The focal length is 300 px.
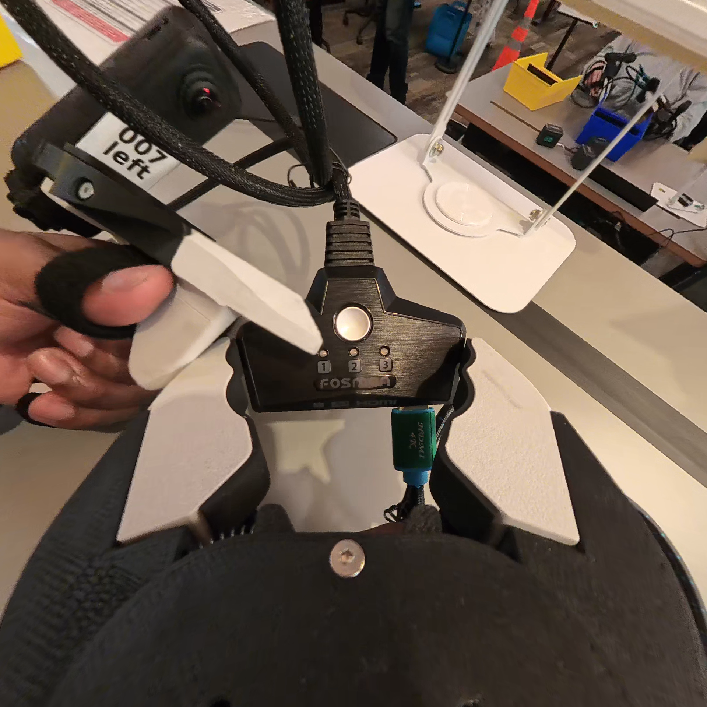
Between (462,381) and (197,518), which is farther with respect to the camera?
(462,381)

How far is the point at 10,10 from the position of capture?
0.214 ft

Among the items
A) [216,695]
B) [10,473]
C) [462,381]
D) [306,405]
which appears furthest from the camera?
[10,473]

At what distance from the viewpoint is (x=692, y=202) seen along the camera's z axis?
46.07 inches

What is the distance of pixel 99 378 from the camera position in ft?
0.458

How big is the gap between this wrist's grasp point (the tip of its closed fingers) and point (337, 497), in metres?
0.107

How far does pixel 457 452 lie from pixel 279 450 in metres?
0.146

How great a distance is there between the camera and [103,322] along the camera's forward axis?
0.104 meters

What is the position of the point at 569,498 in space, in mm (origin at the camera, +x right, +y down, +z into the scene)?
(46, 31, 62)

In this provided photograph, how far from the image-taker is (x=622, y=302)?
298 millimetres

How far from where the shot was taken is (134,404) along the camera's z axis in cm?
15.8

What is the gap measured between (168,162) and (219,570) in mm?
200

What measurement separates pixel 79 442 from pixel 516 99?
1947mm

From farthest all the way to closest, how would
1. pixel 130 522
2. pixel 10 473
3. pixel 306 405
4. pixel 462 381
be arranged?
pixel 10 473
pixel 306 405
pixel 462 381
pixel 130 522

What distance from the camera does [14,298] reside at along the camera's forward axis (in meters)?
0.112

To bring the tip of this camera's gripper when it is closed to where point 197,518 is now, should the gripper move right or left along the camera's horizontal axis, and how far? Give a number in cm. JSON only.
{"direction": "left", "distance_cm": 3.1}

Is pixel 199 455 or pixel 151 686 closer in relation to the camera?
pixel 151 686

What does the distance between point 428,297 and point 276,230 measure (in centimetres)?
15.0

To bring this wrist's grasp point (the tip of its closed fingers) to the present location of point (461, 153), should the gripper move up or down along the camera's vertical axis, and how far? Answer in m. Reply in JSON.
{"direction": "up", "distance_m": 0.234}

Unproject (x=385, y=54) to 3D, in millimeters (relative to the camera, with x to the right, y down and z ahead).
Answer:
(235, -2182, 2166)

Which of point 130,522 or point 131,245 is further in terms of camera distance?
point 131,245

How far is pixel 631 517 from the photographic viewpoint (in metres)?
0.059

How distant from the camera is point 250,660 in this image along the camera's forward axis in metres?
0.040

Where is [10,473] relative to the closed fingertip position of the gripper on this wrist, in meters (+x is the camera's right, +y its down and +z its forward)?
(-0.191, 0.076, 0.022)

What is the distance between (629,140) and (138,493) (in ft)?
6.031

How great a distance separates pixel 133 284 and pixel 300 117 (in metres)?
0.076

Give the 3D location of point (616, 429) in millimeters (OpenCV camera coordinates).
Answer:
(210, 60, 236)
